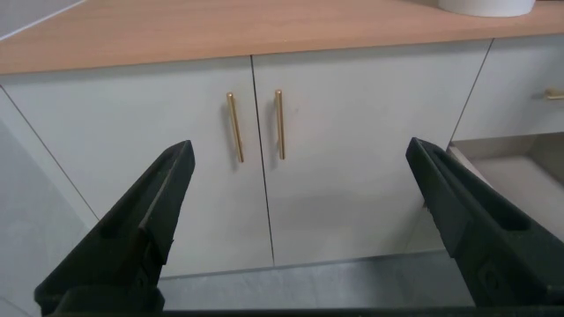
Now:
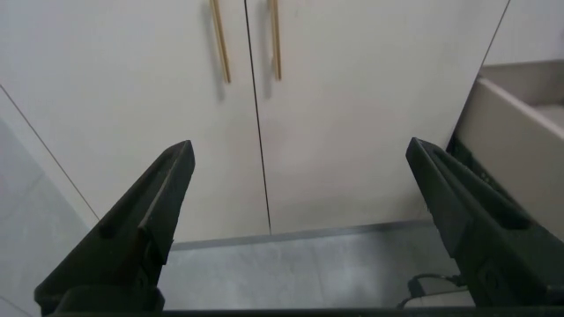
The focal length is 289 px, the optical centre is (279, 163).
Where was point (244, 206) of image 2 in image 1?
[251, 245]
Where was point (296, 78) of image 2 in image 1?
[297, 154]
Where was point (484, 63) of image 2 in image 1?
[454, 138]
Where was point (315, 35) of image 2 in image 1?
[312, 124]
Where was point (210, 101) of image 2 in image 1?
[225, 171]
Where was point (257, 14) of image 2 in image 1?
[266, 112]
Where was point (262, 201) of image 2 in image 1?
[267, 241]
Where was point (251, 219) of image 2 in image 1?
[257, 255]
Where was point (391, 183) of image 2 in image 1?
[379, 225]
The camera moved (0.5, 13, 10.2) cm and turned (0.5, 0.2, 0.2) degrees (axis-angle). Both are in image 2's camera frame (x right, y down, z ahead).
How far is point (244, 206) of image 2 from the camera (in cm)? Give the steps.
Match in image 1: (251, 245)
Lens distortion: small
Without the rotation = (251, 245) rotated by (-0.5, -0.2, -0.2) degrees = (250, 248)
Parallax in y = 248 − 206 = 42 px
Pixels from centre = 248 − 163 = 85 px
Depth = (focal length × move down − pixels from centre × move ahead) / parallax = (289 × 13 − 85 × 10.2) / 42 = (3757 − 867) / 42 = 2890 / 42 = 68.8 cm
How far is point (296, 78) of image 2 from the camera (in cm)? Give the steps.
Match in image 1: (297, 154)
Lens distortion: small
Without the rotation = (297, 154) rotated by (-0.5, -0.2, -0.2) degrees = (296, 156)
Parallax in y = 156 − 78 = 78 px
Pixels from centre = 156 − 163 = -7 px
Depth = (focal length × move down − pixels from centre × move ahead) / parallax = (289 × 13 − (-7) × 10.2) / 78 = (3757 − (-71.4)) / 78 = 3828.4 / 78 = 49.1 cm
